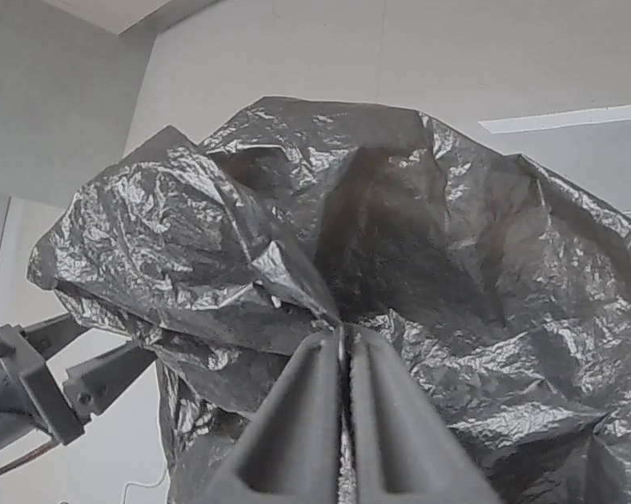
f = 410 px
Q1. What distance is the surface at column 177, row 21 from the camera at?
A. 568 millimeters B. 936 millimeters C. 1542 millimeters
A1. B

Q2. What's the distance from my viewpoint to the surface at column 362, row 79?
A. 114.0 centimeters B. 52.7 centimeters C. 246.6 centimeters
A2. B

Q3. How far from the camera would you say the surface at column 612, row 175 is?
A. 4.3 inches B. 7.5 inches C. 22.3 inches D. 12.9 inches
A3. D

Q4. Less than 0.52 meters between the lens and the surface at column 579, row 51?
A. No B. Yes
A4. B

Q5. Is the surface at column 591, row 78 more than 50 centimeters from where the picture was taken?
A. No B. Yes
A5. A

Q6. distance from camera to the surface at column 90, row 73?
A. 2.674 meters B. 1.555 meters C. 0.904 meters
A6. C

